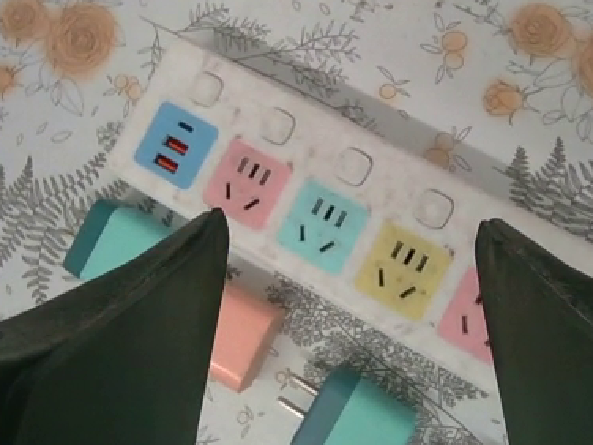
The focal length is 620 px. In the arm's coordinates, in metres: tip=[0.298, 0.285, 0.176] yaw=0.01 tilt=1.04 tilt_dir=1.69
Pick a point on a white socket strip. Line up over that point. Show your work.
White socket strip: at (325, 112)
Going straight down, the gripper lands at: (409, 240)
Error right in the picture ≈ -0.039 m
Error up in the picture ≈ 0.059 m
Picture right, in the arm's axes = (cos(yaw), sin(yaw)) = (cos(0.01), sin(0.01)) = (1.000, 0.010)
Picture up, in the arm's axes = (-sin(yaw), cos(yaw)) = (-0.010, 1.000)
Move = error right · picture right + error up · picture up = -0.039 · (1.000, 0.010) + 0.059 · (-0.010, 1.000) = (-0.040, 0.059) m
Target = tip + move = (0.298, 0.285) + (-0.040, 0.059) = (0.258, 0.344) m
Length of the move = √((-0.040)² + 0.059²) = 0.071 m
Lined up before the move (within 0.02 m)? 0.071 ≥ 0.02, so no
